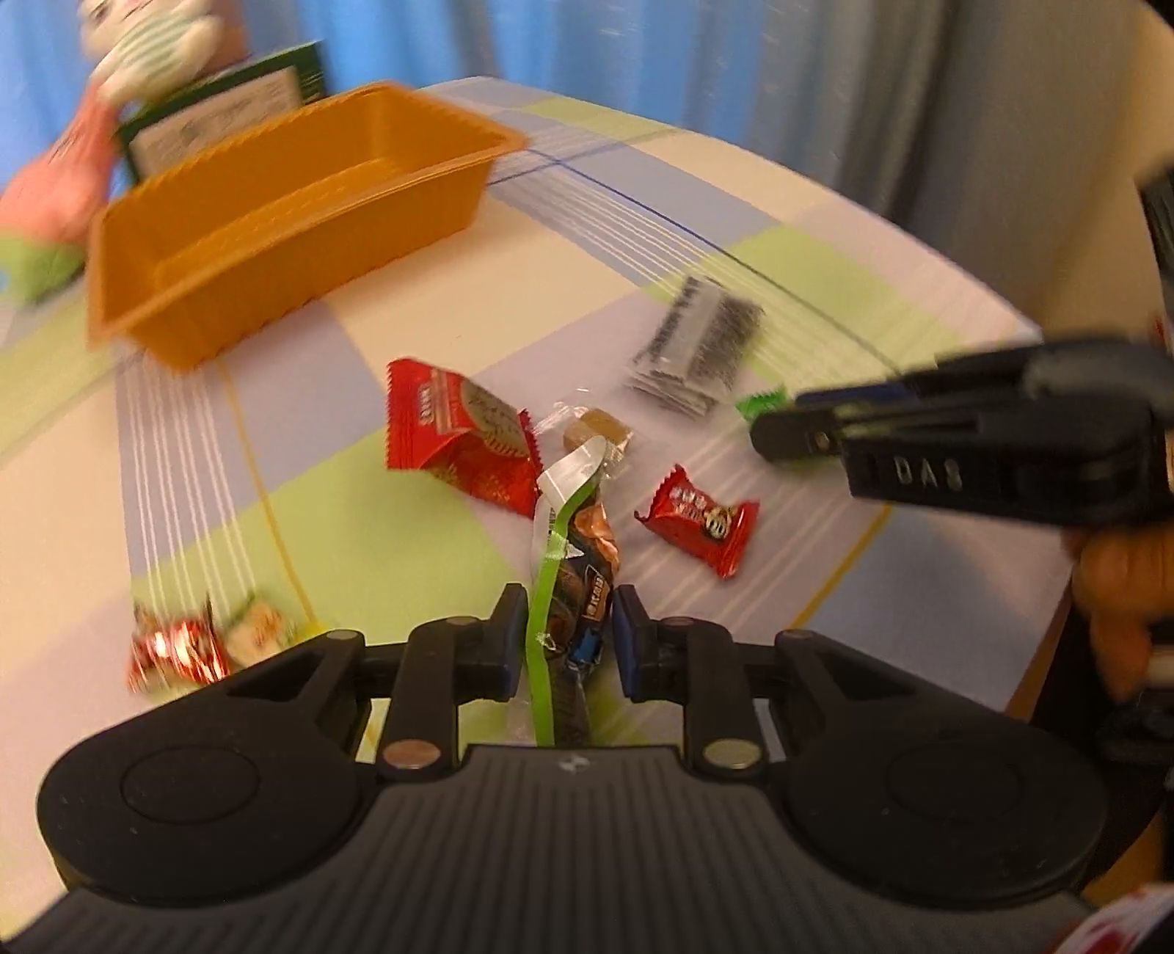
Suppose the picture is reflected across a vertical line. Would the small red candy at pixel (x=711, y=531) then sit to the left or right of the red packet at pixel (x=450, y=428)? left
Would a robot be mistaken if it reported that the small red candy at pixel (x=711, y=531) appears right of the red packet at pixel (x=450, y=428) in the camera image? no
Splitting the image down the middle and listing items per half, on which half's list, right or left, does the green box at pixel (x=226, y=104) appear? left
